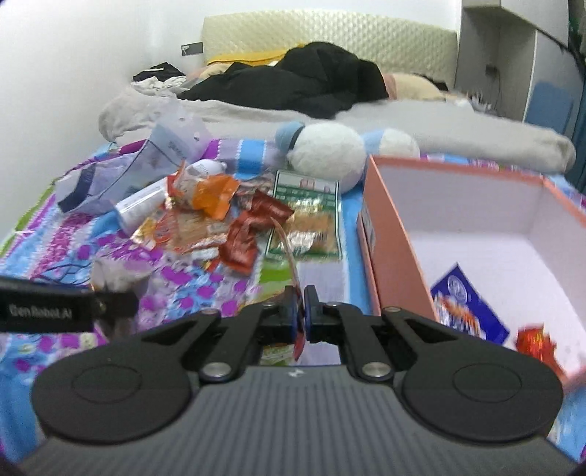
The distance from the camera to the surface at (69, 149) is 98 cm.
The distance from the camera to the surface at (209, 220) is 38 cm.
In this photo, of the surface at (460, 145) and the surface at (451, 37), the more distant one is the surface at (451, 37).
